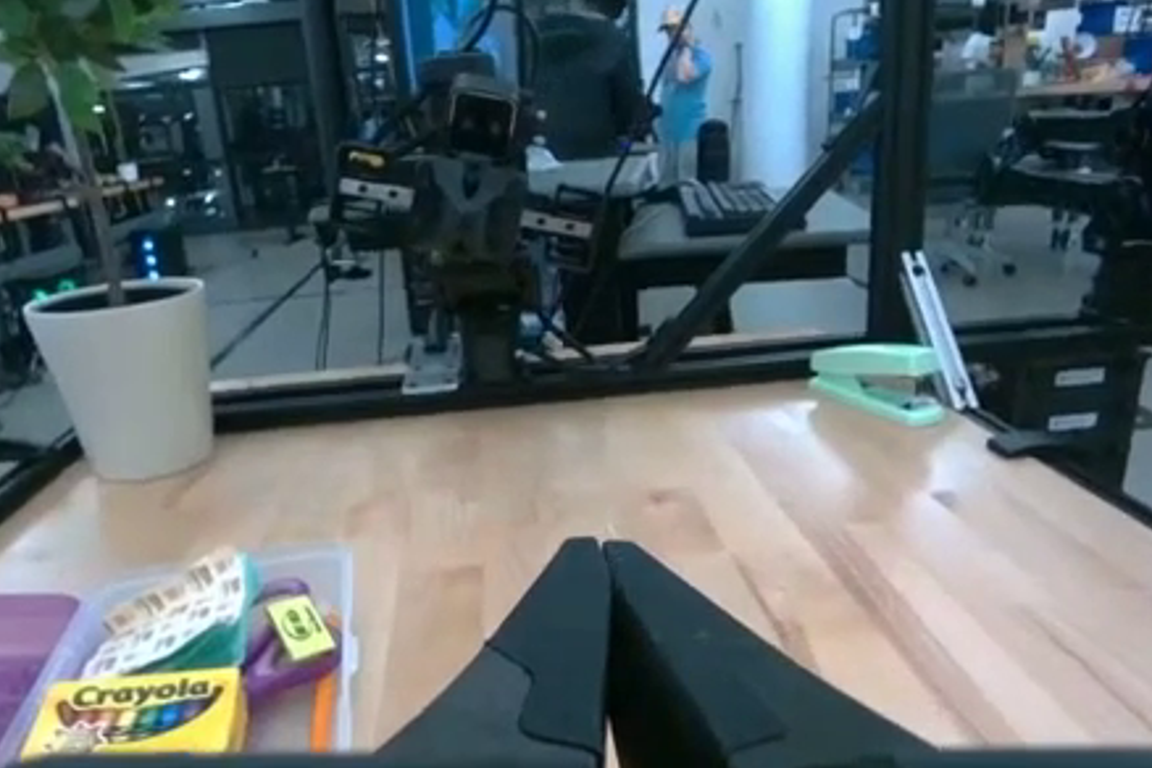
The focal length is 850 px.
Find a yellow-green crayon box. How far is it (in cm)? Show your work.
Pixel: (167, 711)
Endpoints: (39, 717), (244, 709)
Apparent size = √((244 − 39)² + (717 − 709)²) = 205 px
Physical size ≈ 7.6 cm
Distance from the camera = focal length × physical size ÷ apparent size = 850 × 7.6 ÷ 205 = 31.5 cm
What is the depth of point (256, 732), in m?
0.369
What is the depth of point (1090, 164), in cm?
79.5
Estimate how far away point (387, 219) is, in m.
0.578
